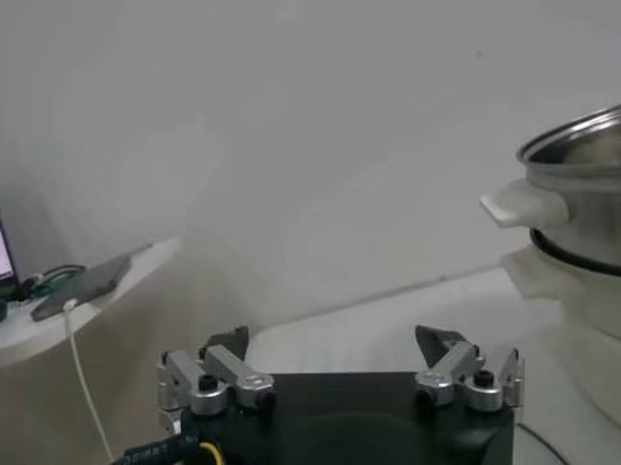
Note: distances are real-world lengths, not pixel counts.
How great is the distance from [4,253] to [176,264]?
0.275 metres

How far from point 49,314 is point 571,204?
0.455 metres

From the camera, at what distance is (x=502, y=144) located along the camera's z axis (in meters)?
0.619

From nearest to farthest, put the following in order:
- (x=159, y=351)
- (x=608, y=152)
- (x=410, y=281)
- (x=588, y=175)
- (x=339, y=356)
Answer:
1. (x=588, y=175)
2. (x=608, y=152)
3. (x=339, y=356)
4. (x=410, y=281)
5. (x=159, y=351)

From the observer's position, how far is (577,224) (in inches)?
10.98

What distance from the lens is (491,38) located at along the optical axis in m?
0.583

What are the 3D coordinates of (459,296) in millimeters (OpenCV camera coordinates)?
(224, 96, 621)

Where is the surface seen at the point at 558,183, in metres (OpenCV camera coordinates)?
(0.170, -0.033, 0.283)

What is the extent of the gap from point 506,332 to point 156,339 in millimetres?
616

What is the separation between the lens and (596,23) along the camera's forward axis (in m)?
0.561

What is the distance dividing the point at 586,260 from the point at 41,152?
811 millimetres

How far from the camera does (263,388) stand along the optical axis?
16.5 centimetres

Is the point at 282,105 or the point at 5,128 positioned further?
the point at 5,128

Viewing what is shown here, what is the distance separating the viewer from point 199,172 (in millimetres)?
694

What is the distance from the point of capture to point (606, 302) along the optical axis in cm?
27.9

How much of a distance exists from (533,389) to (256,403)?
1.117 feet

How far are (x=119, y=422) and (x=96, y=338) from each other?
0.652 feet

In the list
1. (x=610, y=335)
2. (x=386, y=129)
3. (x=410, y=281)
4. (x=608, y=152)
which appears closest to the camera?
(x=610, y=335)

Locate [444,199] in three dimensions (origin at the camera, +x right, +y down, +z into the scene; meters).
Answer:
(0.210, -0.052, 0.653)

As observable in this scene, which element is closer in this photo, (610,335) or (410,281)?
(610,335)

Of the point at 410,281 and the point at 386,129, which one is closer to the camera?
the point at 386,129

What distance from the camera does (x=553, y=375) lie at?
403mm

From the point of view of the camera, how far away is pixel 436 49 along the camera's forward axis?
0.596 m
